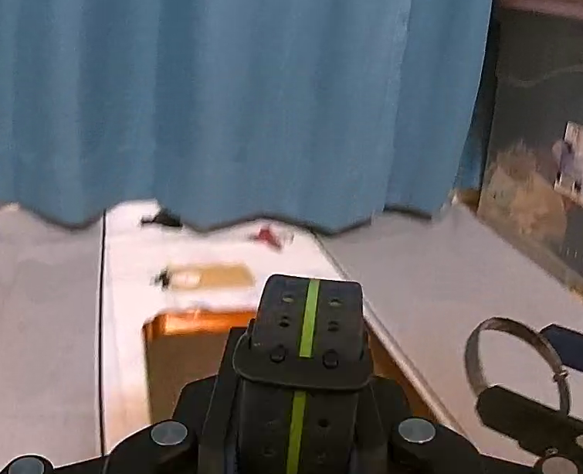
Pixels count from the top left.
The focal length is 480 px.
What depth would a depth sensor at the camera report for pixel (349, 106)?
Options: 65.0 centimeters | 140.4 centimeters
65.0 centimeters
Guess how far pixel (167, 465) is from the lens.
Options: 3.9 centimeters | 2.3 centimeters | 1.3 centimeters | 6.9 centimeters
6.9 centimeters
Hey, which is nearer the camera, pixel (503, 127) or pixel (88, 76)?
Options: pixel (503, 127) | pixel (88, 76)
pixel (88, 76)
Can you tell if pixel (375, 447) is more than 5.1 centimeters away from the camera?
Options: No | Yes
Yes
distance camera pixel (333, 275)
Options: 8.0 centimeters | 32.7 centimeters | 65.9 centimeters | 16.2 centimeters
65.9 centimeters
